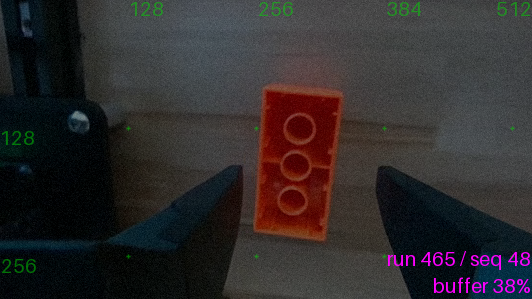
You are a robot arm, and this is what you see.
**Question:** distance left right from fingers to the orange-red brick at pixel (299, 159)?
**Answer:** 0.005 meters left

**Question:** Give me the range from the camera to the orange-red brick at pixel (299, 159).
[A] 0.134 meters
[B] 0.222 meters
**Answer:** [A]

